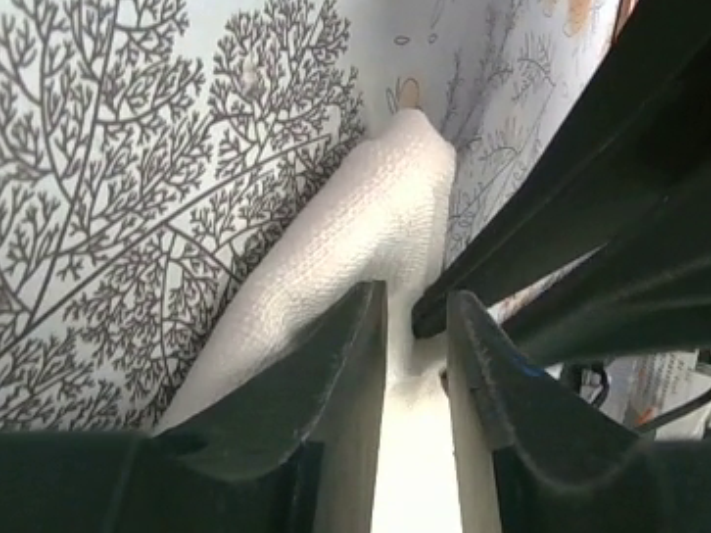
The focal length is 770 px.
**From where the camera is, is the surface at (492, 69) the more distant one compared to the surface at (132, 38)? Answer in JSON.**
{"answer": true}

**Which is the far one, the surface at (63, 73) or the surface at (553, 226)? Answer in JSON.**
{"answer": "surface at (553, 226)"}

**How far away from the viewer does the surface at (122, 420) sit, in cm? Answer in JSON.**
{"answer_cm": 10.5}

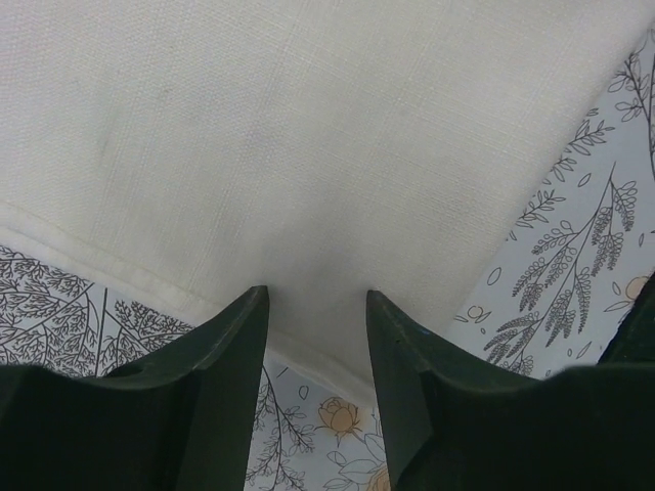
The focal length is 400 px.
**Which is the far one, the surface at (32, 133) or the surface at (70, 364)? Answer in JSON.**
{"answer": "surface at (70, 364)"}

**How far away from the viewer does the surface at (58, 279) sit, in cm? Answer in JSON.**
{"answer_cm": 15.0}

